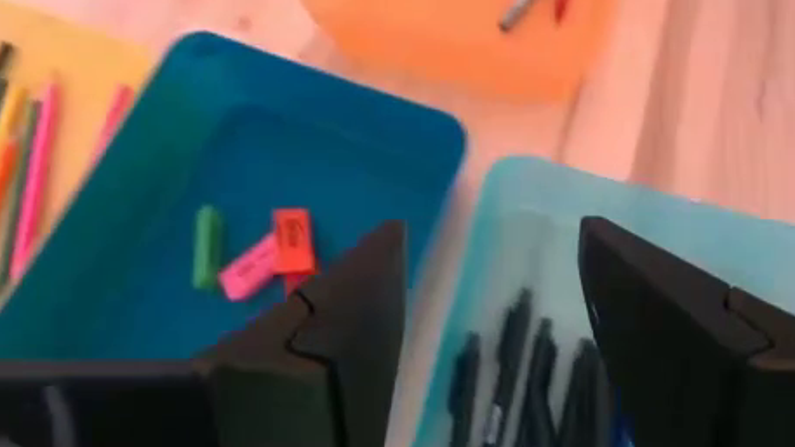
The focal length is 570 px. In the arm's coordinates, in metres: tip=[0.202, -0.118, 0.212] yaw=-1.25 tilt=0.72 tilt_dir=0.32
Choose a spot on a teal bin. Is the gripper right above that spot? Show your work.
Teal bin: pixel (788, 263)
Where the gripper would land: (463, 325)
Gap right in the picture ≈ 0.191 m
Gap up in the picture ≈ 0.033 m
Picture right, in the arm's axes = (cos(yaw), sin(yaw)) = (cos(-1.25), sin(-1.25)) = (0.315, -0.949)
Picture up, in the arm's axes = (-sin(yaw), cos(yaw)) = (0.949, 0.315)
Move = gap right × picture right + gap up × picture up = 0.191 × (0.315, -0.949) + 0.033 × (0.949, 0.315) = (0.091, -0.171) m
Target = tip + move = (0.202, -0.118) + (0.091, -0.171) = (0.293, -0.289) m
Length of the move = √(0.091² + (-0.171)²) = 0.194 m
Lined up (within 0.02 m)? 0.194 ≥ 0.02, so no
